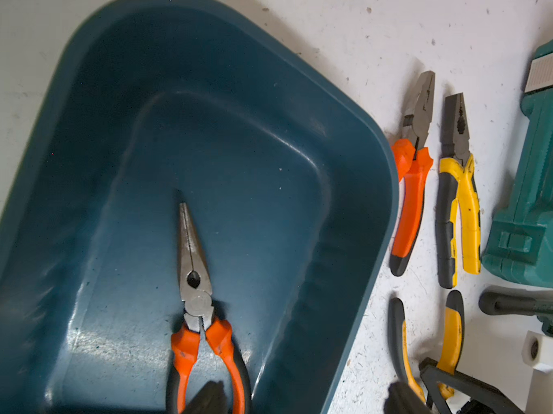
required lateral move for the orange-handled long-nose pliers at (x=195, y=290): Left
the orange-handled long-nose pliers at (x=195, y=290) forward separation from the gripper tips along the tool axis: 7.7 cm
